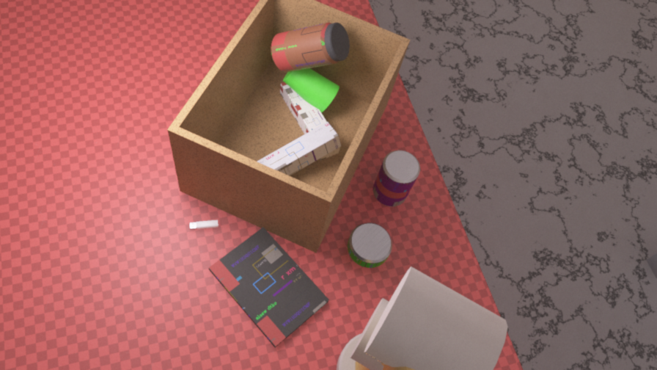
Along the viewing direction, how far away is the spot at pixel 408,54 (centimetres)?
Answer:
Roughly 232.4 centimetres.
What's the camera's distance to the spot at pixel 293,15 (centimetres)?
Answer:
Depth: 120.2 centimetres.
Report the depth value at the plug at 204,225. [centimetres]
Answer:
It's about 113.1 centimetres away.
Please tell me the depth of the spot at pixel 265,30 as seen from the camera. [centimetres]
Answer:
121.2 centimetres, roughly.
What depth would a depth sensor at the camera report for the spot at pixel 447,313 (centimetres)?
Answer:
Looks like 56.6 centimetres.
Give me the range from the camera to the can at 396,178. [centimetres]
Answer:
The can at 396,178 sits about 111.8 centimetres away.
